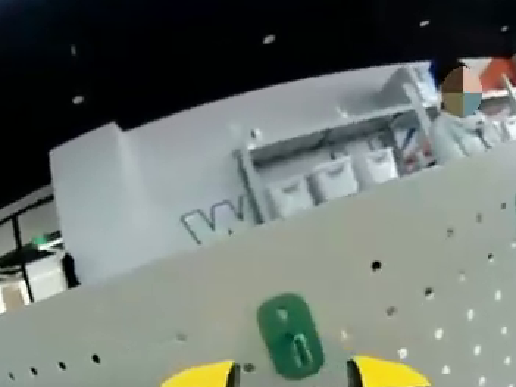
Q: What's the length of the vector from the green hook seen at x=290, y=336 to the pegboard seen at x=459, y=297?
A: 100 mm
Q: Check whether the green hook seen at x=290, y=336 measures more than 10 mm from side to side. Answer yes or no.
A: yes
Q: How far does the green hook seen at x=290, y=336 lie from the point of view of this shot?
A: 144 mm
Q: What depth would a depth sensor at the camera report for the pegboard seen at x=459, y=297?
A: 157 mm
